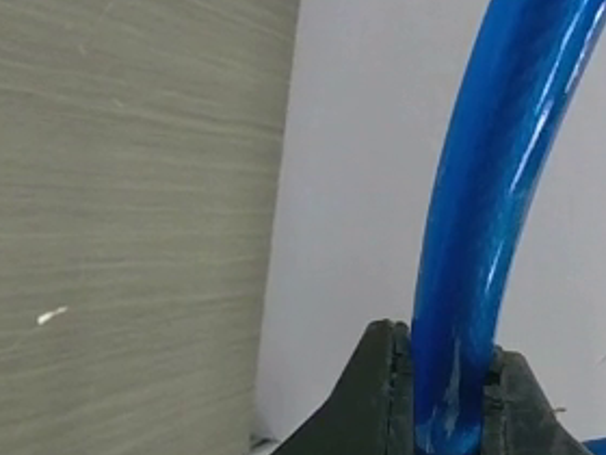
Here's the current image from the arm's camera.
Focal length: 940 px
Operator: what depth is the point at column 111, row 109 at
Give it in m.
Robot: 0.661 m
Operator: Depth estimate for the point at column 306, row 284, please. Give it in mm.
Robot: 917 mm
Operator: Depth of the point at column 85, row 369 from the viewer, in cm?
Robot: 66.9 cm
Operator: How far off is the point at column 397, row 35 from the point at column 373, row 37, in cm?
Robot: 2.4 cm
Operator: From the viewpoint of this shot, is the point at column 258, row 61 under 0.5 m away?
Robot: no
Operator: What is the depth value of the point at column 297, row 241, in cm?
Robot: 92.0 cm
